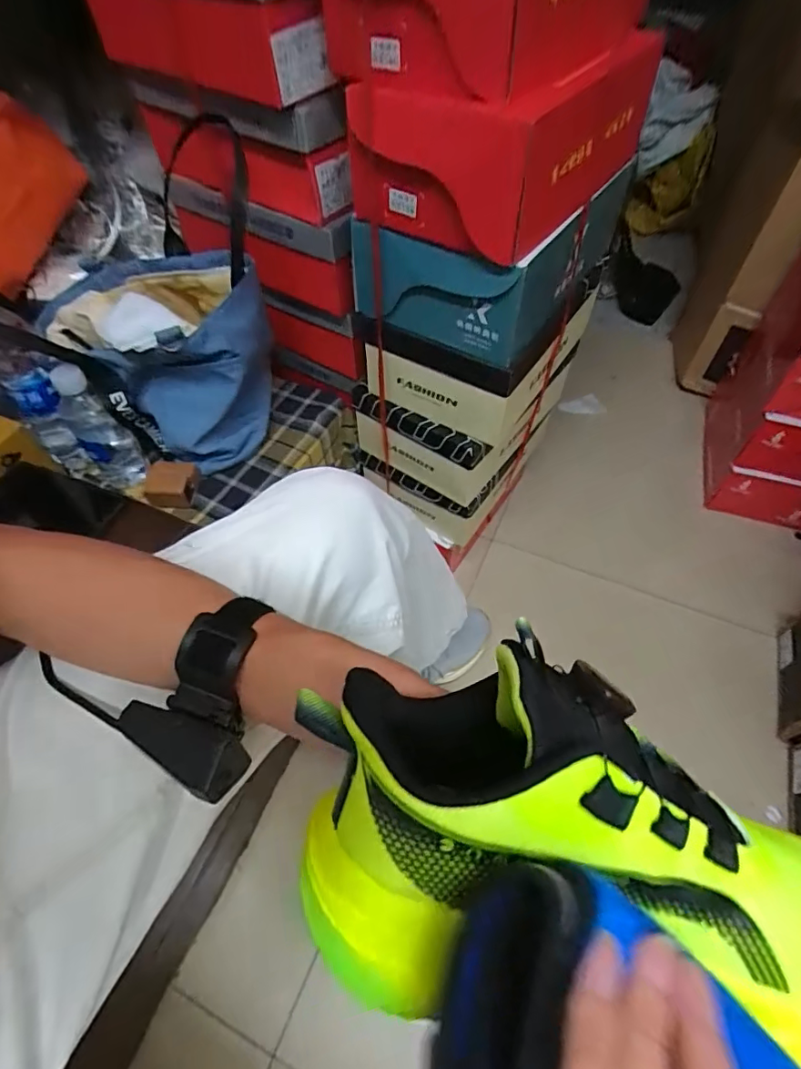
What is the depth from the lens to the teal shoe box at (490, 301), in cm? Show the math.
Edge pixels: (351, 224), (618, 224)
Actual span across the line of sight: about 32.8 cm
Apparent span = 618 - 351 = 267 px
Focal length: about 510 px
Depth = focal length * actual span / apparent span = 510 * 32.8 / 267 = 62.7 cm
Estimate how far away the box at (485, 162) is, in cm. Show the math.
Edge pixels: (351, 180), (643, 124)
Actual span across the line of sight: about 30.0 cm
Apparent span = sqrt((643 - 351)^2 + (180 - 124)^2) = 297 px
Depth = focal length * actual span / apparent span = 510 * 30.0 / 297 = 51.5 cm
